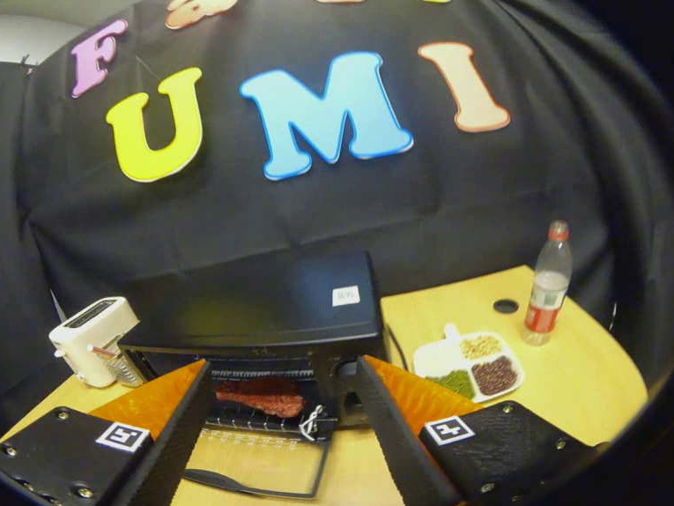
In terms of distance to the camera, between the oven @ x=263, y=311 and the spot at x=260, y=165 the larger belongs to the spot at x=260, y=165.
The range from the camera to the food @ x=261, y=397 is thirty-two centimetres.
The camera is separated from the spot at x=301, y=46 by fifty-five centimetres.
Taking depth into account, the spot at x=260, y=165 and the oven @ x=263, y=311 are forty-five centimetres apart.
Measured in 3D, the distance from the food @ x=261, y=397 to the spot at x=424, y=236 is fifty-five centimetres.
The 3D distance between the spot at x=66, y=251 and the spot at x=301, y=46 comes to one hundred five centimetres.
